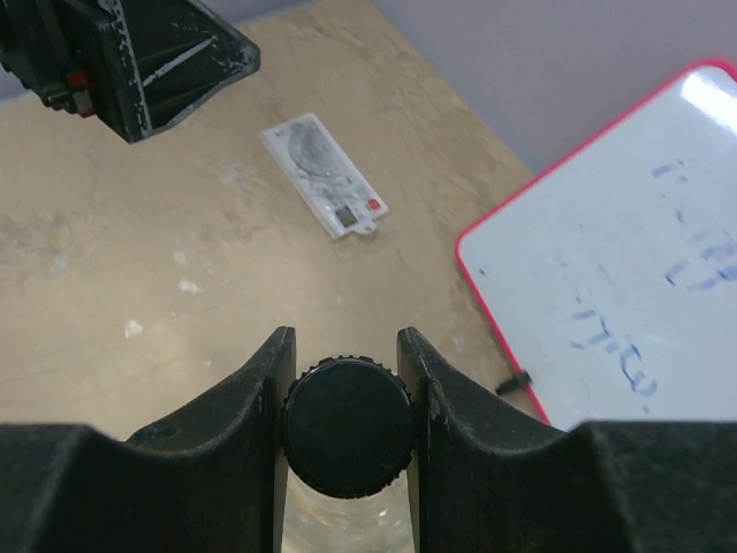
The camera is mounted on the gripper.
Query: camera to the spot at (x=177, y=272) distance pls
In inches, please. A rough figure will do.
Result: about 21 in
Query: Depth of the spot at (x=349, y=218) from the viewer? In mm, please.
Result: about 591 mm
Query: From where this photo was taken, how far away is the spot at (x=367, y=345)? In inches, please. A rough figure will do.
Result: about 21 in
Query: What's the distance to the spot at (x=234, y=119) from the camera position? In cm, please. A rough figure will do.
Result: about 63 cm
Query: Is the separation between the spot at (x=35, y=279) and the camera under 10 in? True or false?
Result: false
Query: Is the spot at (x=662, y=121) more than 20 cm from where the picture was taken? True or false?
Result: true
